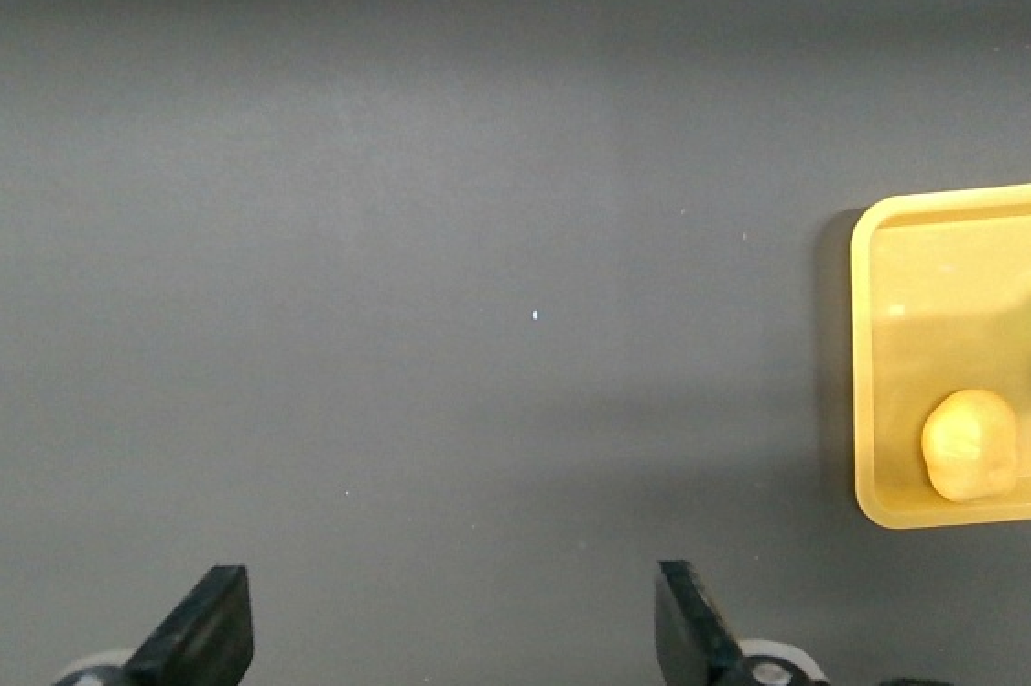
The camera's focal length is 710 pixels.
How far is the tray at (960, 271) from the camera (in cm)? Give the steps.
True size ≈ 26.2 cm
Opposite edges: (964, 191), (971, 522)
Size in the image = sqrt((971 - 964)^2 + (522 - 191)^2) = 331 px
Depth = focal length * true size / size in the image = 710 * 26.2 / 331 = 56.2 cm
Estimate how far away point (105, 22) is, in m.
0.551
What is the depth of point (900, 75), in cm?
54.2
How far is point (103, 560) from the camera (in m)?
0.613
